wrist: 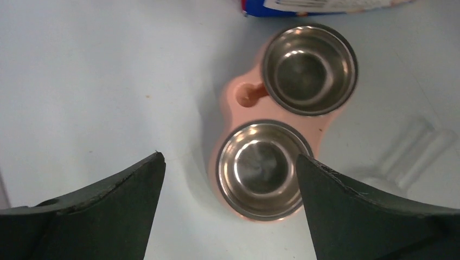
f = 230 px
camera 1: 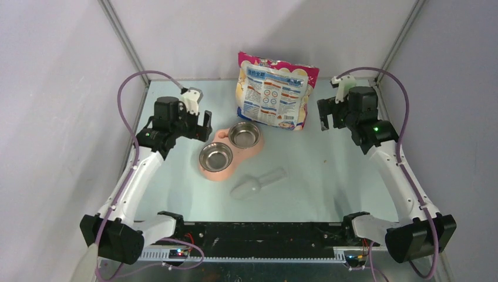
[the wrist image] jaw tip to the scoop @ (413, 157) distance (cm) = 35.7
